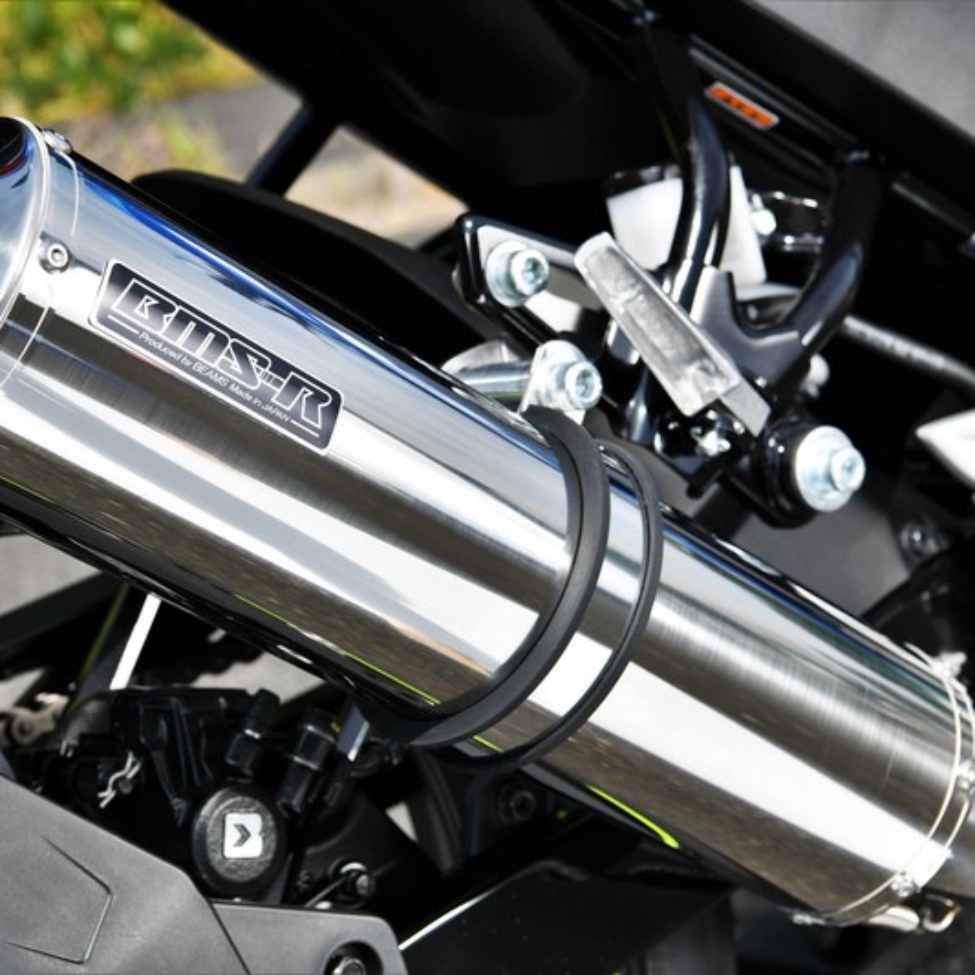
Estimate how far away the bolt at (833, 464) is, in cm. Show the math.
Edges: (827, 425), (827, 513)
True size ≈ 2.7 cm
Apparent size = 513 − 425 = 88 px
Focal length ≈ 2840 px
Distance from the camera = focal length × true size / apparent size = 2840 × 2.7 / 88 = 87.1 cm
